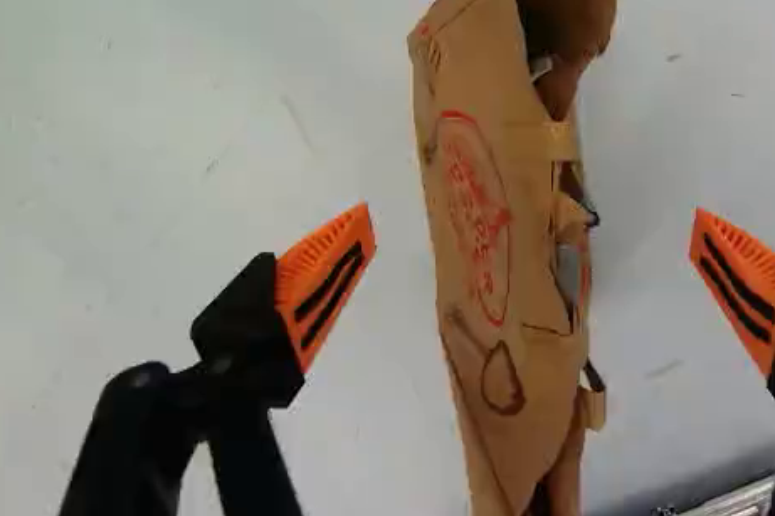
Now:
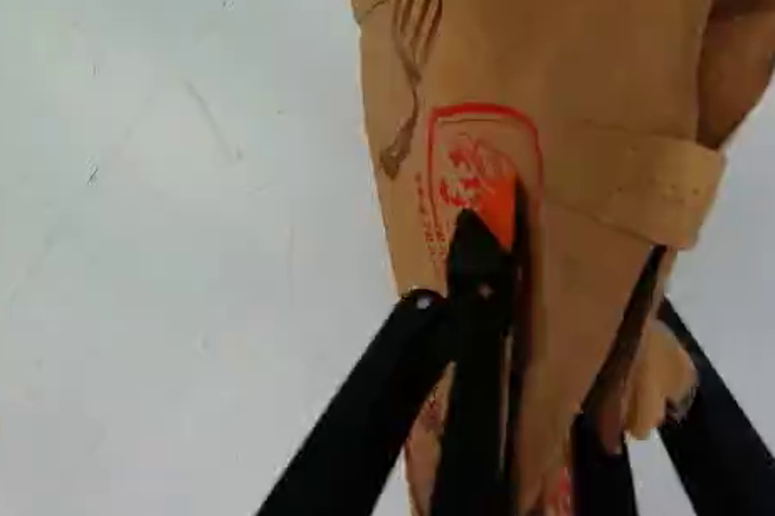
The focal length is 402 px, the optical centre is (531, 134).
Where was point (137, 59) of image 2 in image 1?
[247, 82]
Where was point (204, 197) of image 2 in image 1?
[293, 182]
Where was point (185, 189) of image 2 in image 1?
[280, 176]
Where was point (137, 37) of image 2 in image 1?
[248, 66]
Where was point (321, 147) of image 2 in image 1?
[380, 145]
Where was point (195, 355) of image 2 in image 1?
hidden
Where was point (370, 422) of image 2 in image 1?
on the gripper
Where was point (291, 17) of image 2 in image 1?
[361, 53]
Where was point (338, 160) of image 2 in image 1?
[392, 155]
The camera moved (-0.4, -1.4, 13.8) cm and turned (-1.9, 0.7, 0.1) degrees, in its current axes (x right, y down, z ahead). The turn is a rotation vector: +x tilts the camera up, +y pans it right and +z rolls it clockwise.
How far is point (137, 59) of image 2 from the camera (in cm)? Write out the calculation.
Match in image 1: (247, 82)
Lens distortion: too large to triangulate
Depth by eye ≈ 35.8 cm
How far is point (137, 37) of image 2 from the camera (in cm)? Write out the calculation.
Match in image 1: (248, 66)
Lens distortion: too large to triangulate
Depth by eye ≈ 35.7 cm
